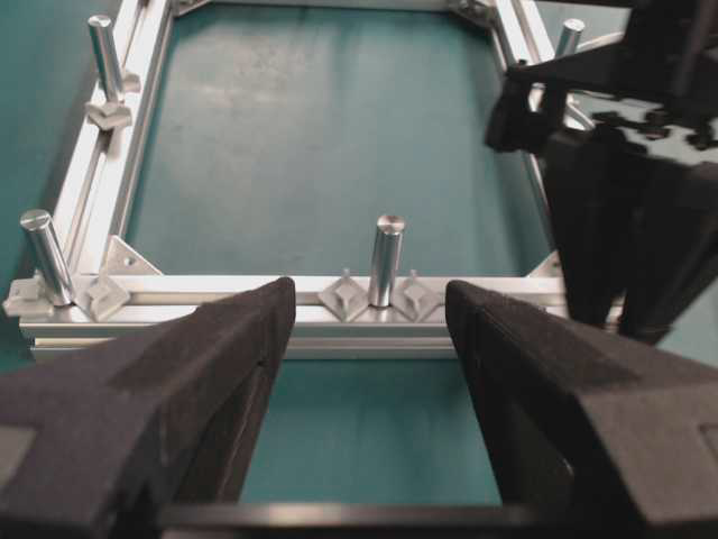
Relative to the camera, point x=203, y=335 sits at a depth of 0.104 m.
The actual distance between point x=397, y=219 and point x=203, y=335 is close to 0.212 m.
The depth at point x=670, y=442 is 0.072 m.
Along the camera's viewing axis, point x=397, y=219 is 0.310 m out.
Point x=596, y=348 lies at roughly 0.096 m from the camera.
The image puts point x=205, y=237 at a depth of 0.404 m.
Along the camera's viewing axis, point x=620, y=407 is 0.076 m out.
